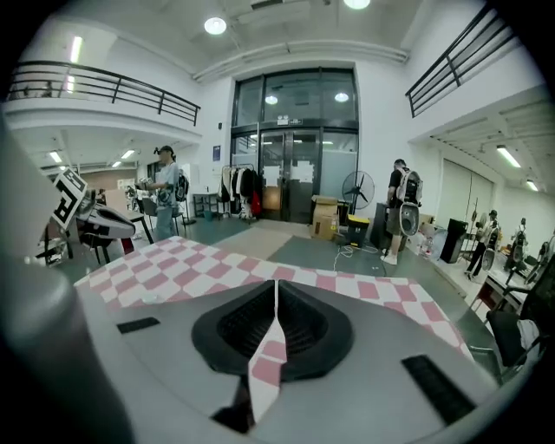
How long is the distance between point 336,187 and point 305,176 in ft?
2.69

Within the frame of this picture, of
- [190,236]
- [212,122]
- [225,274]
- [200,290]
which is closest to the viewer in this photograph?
[200,290]

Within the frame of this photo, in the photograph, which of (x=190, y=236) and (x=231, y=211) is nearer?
(x=190, y=236)

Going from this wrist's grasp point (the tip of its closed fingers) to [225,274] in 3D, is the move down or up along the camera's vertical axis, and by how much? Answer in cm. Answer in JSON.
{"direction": "down", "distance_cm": 13.6}

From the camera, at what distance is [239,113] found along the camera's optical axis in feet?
10.75

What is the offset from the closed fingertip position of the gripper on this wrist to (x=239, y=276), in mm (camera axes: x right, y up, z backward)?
(-119, -139, -298)

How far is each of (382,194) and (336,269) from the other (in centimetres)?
210.6

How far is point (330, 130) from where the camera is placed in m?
2.74

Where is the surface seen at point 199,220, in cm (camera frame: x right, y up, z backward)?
(-224.1, -7.4, -340.2)

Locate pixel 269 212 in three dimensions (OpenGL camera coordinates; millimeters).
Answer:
(-246, 171, -3676)

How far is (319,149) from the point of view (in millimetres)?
2902

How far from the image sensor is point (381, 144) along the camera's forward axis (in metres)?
2.21

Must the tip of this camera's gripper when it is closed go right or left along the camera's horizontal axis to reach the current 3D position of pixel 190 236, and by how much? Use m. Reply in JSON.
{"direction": "left", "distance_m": 1.822}

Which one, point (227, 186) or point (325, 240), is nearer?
point (325, 240)

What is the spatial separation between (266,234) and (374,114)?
11.917 ft

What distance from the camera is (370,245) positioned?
2237 mm

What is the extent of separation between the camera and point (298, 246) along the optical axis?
2.24 m

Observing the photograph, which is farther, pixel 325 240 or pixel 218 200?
pixel 218 200

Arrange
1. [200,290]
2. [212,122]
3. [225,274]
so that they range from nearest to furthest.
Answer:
1. [200,290]
2. [225,274]
3. [212,122]

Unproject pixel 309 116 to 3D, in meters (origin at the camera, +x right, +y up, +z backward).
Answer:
(0.787, 2.569, -2.794)

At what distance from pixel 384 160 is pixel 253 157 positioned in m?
3.27

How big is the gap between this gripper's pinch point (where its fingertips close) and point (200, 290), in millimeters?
341

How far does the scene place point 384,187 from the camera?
2.39m

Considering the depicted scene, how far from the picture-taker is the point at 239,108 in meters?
3.24

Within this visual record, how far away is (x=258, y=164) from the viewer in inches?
135.18

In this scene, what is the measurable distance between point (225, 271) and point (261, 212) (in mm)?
3367

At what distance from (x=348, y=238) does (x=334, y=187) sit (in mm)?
1379
